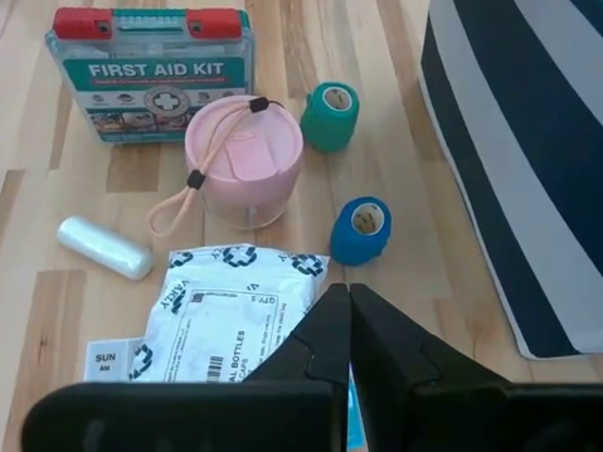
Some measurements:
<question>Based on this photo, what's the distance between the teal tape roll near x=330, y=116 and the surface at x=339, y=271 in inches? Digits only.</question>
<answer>5.7</answer>
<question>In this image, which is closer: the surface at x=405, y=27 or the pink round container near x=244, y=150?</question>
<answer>pink round container near x=244, y=150</answer>
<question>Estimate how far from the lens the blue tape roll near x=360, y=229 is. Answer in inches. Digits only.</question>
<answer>13.6</answer>
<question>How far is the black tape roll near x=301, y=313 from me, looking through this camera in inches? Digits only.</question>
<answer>not in this picture</answer>
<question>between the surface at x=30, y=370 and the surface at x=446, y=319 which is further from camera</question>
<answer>surface at x=446, y=319</answer>
